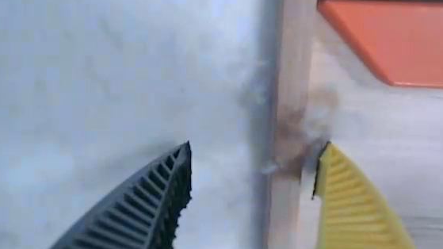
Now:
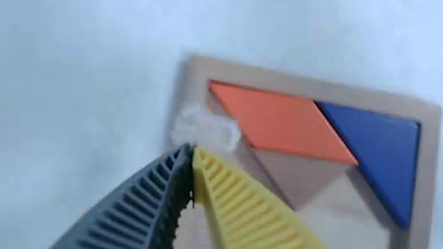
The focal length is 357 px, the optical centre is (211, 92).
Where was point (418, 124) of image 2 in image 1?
out of view
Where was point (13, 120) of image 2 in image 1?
out of view
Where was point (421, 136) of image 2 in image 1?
out of view
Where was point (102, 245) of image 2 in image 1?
on the gripper
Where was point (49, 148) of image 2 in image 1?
[36, 66]
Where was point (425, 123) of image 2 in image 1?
out of view
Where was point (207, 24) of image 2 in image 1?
out of view
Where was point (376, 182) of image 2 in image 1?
out of view
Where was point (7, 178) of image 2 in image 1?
out of view
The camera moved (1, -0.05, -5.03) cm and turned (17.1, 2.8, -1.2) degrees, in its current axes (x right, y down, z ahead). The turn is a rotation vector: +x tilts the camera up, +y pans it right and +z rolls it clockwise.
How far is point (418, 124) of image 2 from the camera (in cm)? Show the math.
Same point in image 1: out of view, so can't triangulate
Estimated depth ≈ 17.1 cm
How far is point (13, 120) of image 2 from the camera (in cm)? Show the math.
Same point in image 1: out of view, so can't triangulate
Estimated depth ≈ 16.4 cm
